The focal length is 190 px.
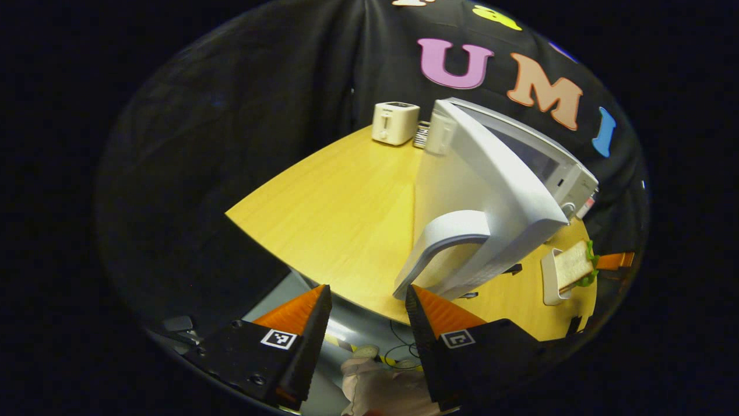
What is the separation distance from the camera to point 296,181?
1.391 ft

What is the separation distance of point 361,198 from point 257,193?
0.246 metres

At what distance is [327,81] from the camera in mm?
621

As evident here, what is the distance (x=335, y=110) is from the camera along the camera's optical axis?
0.765m

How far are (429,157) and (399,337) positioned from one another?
94.7 cm

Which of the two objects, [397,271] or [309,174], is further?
[309,174]

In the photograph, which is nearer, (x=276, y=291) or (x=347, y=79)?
(x=347, y=79)

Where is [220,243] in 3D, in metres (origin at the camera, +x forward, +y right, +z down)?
(0.494, -0.531, 0.141)

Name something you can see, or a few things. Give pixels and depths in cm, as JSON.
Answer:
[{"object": "microwave door handle", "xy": [442, 243], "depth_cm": 10.6}, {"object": "cream toaster", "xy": [395, 122], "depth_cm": 54.2}]

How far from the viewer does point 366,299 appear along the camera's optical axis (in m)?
0.238

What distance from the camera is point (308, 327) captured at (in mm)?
77

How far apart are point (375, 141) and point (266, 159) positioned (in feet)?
1.314

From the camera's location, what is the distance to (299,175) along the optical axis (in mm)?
445

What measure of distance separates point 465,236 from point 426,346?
0.242ft

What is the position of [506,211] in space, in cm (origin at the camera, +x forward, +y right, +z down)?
(8.3, 7.5, 0.2)

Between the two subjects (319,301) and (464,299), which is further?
(464,299)

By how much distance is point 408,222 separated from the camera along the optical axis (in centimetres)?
36.3

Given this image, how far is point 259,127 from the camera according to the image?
48.4 centimetres
